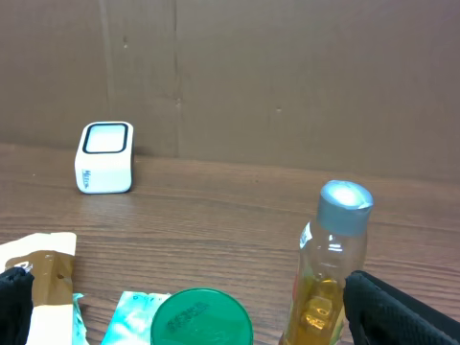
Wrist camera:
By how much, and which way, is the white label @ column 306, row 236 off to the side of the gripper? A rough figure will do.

Right 3 in

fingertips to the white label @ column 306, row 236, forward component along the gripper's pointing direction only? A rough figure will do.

4 in

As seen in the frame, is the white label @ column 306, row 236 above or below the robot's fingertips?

Above

